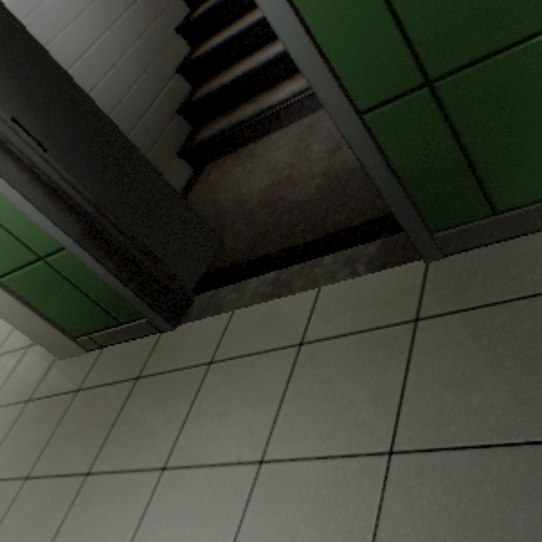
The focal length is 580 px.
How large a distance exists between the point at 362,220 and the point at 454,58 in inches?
41.8

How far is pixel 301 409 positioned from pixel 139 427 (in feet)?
2.95

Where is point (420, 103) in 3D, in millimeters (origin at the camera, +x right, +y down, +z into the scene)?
(441, -473, 1681)

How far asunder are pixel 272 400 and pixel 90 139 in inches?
60.4

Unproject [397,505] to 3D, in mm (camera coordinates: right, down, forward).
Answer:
(340, 628, 1450)

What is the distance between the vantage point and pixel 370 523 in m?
1.46

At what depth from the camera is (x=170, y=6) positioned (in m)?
4.81

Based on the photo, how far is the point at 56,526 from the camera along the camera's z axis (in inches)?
93.9

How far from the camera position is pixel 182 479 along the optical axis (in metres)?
2.09

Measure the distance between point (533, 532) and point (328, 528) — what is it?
574mm

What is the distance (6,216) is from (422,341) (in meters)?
1.91

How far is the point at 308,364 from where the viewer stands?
2095 millimetres

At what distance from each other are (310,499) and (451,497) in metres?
0.45

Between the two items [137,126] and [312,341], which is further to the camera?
[137,126]

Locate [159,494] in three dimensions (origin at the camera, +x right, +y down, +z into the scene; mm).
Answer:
(-401, 833, 2114)

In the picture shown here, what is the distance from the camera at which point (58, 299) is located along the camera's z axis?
3.11m

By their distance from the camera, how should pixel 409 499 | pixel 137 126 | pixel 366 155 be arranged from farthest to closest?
pixel 137 126 > pixel 366 155 > pixel 409 499

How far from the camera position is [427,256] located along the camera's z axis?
2.05 meters

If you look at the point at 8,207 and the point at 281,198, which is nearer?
the point at 8,207

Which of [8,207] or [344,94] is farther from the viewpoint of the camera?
[8,207]

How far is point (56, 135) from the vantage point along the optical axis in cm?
273

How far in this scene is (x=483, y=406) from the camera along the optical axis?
150 centimetres

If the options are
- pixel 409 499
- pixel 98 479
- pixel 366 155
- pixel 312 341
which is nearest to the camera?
pixel 409 499
